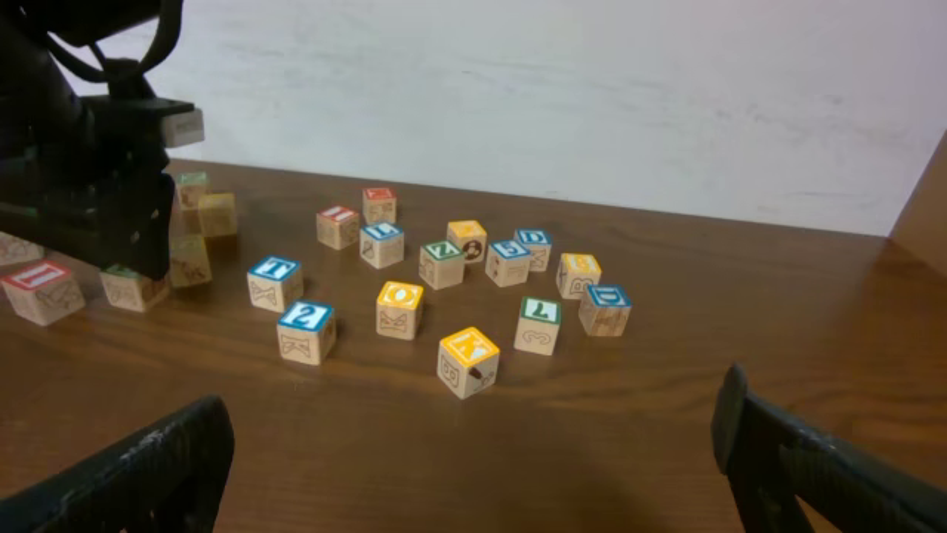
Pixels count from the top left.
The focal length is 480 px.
Query: Which lateral direction in the image, right or left, should the big red-framed cube at x=336, y=221 be shifted to align with the gripper?
Result: Right
Query: With respect to the picture, does the block at x=468, y=354 head down or up to reach the big red-framed cube at x=336, y=221?
Result: Up
Query: Is 20 cm of forward travel too little to carry the fingertips to the point where they line up with the big red-framed cube at x=336, y=221? (yes/no)
Result: Yes
